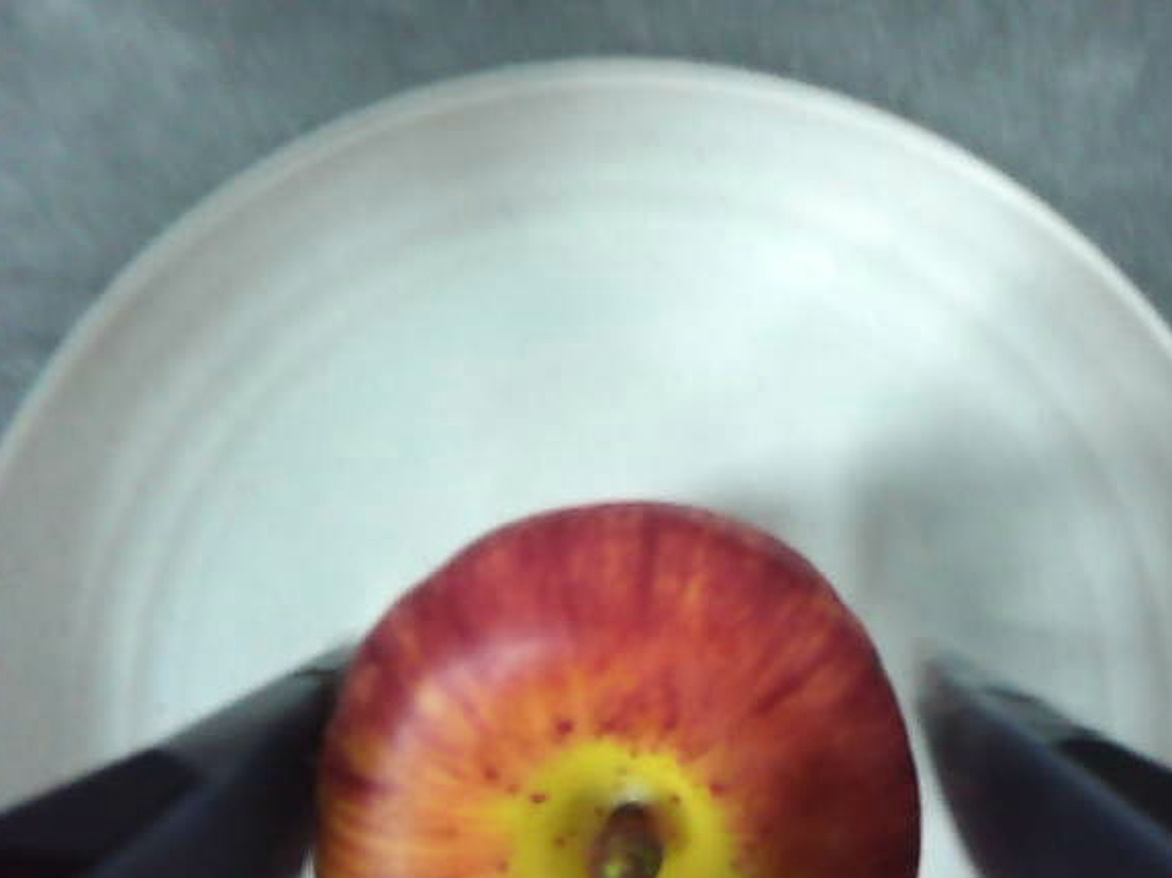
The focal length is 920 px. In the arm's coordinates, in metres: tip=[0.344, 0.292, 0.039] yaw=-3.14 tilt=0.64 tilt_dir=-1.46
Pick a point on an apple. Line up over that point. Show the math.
Apple: at (623, 709)
Spot straight below the gripper: (642, 664)
Offset right in the image ~ 0.001 m
Offset up in the image ~ -0.008 m
Image right, in the arm's axes = (cos(yaw), sin(yaw)) = (cos(-3.14), sin(-3.14)) = (-1.000, -0.002)
Image up, in the arm's axes = (-sin(yaw), cos(yaw)) = (0.002, -1.000)
Move = offset right * image right + offset up * image up = 0.001 * (-1.000, -0.002) + (-0.008) * (0.002, -1.000) = (-0.001, 0.008) m
Target = tip + move = (0.344, 0.292) + (-0.001, 0.008) = (0.343, 0.300) m
Distance to move = sqrt((-0.001)**2 + 0.008**2) = 0.008 m
Lined up before the move (within 0.02 m)? 0.008 < 0.02, so yes
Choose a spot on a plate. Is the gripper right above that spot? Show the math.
Plate: at (519, 290)
Spot straight below the gripper: (642, 664)
Offset right in the image ~ -0.026 m
Offset up in the image ~ 0.071 m
Image right, in the arm's axes = (cos(yaw), sin(yaw)) = (cos(-3.14), sin(-3.14)) = (-1.000, -0.002)
Image up, in the arm's axes = (-sin(yaw), cos(yaw)) = (0.002, -1.000)
Move = offset right * image right + offset up * image up = -0.026 * (-1.000, -0.002) + 0.071 * (0.002, -1.000) = (0.026, -0.071) m
Target = tip + move = (0.344, 0.292) + (0.026, -0.071) = (0.370, 0.221) m
Distance to move = sqrt(0.026**2 + (-0.071)**2) = 0.076 m
Lined up (within 0.02 m)? 0.076 >= 0.02, so no
